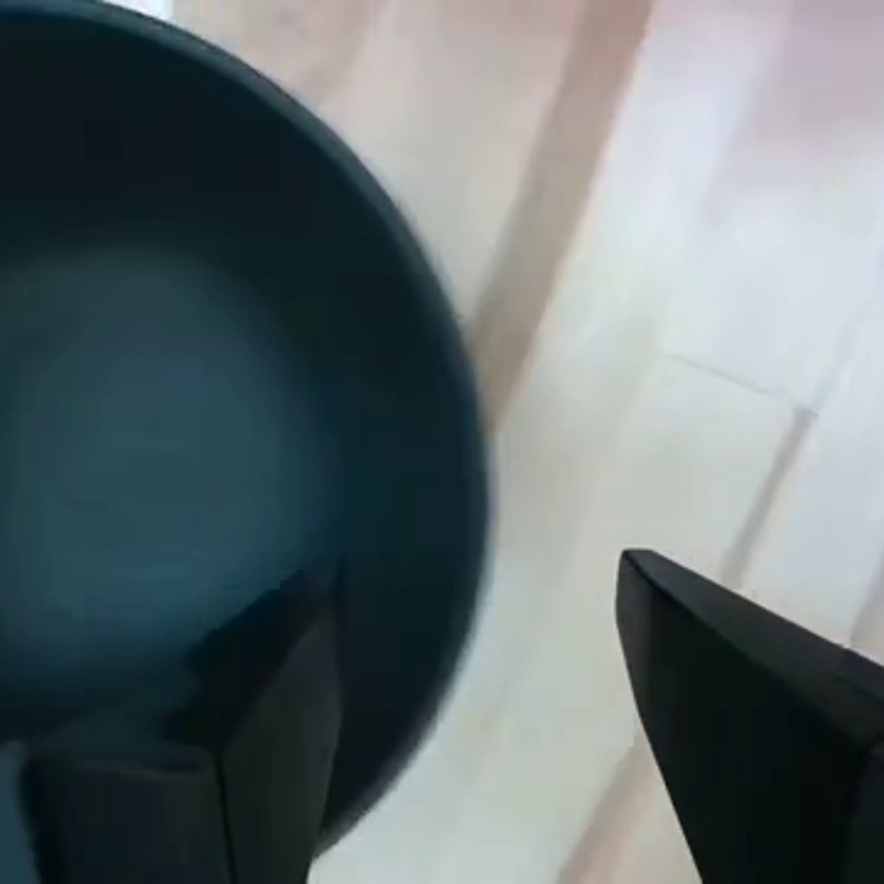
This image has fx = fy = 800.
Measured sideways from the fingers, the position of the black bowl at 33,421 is 9.6 cm left.
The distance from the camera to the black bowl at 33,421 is 18.3 cm.
